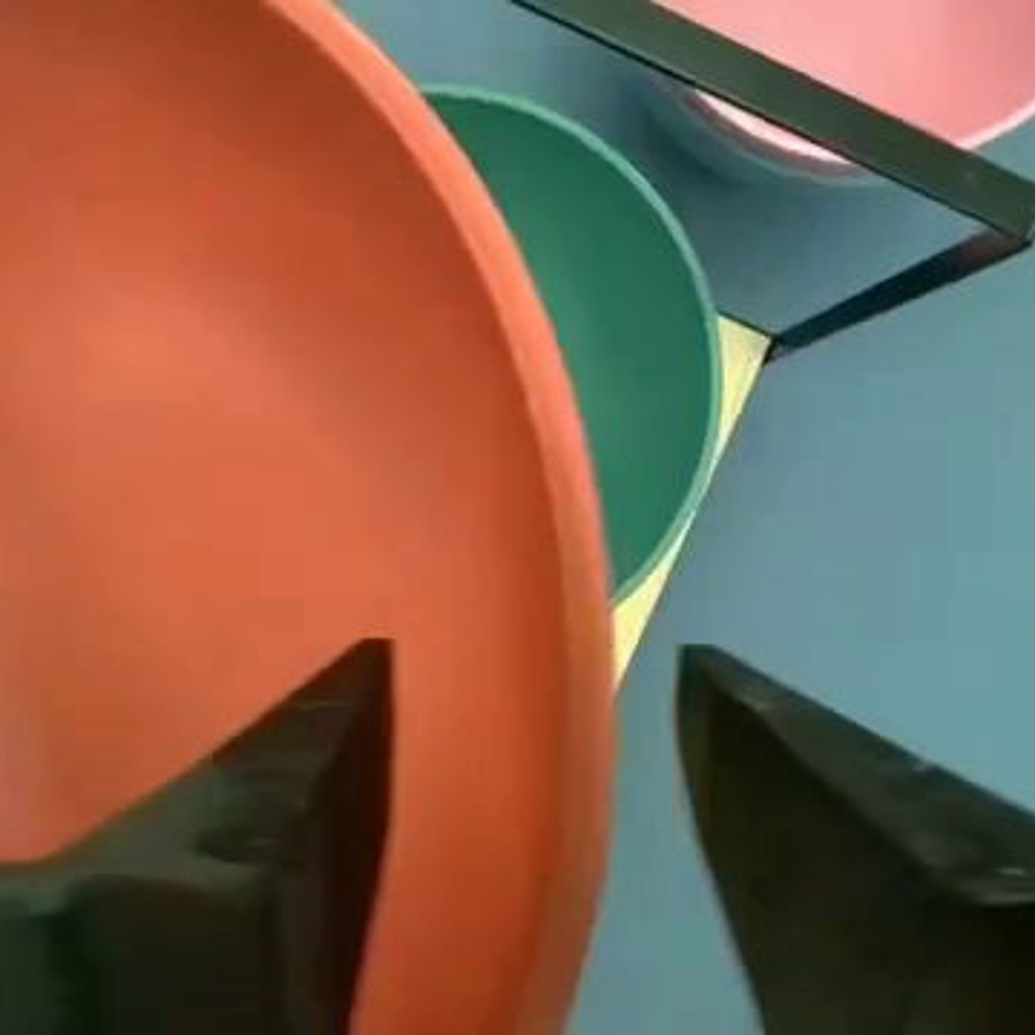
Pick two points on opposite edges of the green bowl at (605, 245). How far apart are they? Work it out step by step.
True span ≈ 10.4 cm
Edges: (535, 107), (688, 516)
Span in pixels = √((688 - 535)² + (516 - 107)²) = 437 px
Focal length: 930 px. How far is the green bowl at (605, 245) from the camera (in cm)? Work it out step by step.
Distance = focal length · true span / span in pixels = 930 · 10.4 / 437 = 22.1 cm
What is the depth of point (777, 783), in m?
0.078
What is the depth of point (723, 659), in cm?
9.8
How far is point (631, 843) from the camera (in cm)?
34.1
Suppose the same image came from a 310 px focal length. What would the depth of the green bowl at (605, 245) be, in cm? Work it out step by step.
Distance = focal length · true span / span in pixels = 310 · 10.4 / 437 = 7.4 cm
